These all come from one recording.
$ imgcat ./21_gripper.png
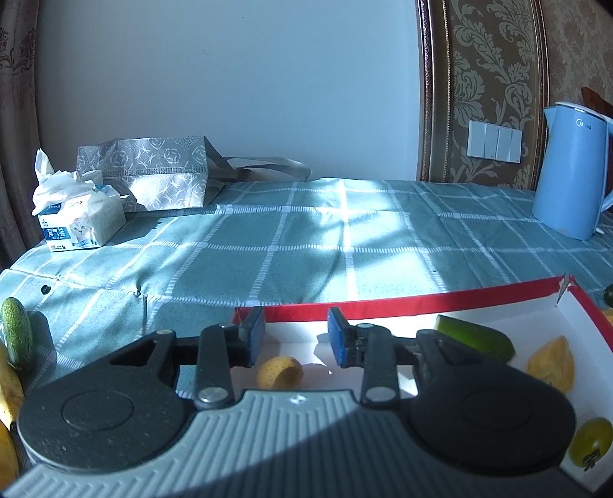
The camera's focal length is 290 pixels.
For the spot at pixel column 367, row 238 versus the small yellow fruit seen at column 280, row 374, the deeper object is the spot at pixel column 367, row 238.
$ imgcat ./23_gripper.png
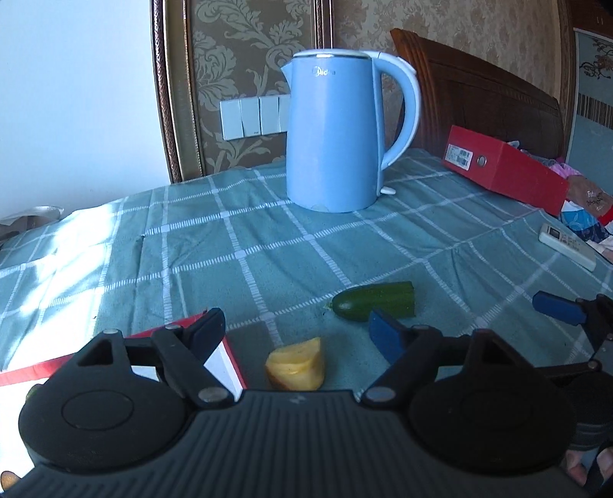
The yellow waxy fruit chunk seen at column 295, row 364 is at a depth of 182 millimetres.
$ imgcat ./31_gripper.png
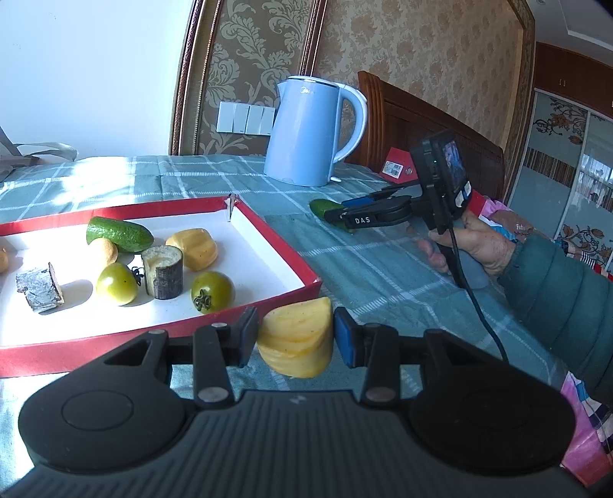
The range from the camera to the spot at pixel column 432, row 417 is 48 millimetres.
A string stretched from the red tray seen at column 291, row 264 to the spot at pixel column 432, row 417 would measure 219 millimetres.
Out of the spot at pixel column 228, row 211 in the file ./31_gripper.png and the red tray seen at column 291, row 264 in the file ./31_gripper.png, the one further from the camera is the spot at pixel column 228, row 211 in the file ./31_gripper.png.
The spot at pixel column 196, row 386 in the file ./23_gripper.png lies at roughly 62 millimetres from the camera.
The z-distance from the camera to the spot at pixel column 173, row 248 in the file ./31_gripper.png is 227 millimetres.
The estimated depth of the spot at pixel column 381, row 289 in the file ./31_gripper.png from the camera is 300 millimetres.
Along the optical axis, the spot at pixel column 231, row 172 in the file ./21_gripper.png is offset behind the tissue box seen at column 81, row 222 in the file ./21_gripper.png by 231 millimetres.
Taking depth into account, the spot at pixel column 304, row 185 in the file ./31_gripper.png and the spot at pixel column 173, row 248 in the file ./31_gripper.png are 408 millimetres apart.
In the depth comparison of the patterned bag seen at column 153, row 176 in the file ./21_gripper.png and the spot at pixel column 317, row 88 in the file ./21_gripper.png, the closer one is the patterned bag seen at column 153, row 176 in the file ./21_gripper.png.
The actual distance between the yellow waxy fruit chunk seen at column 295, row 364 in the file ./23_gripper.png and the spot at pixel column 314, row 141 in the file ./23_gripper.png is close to 297 millimetres.
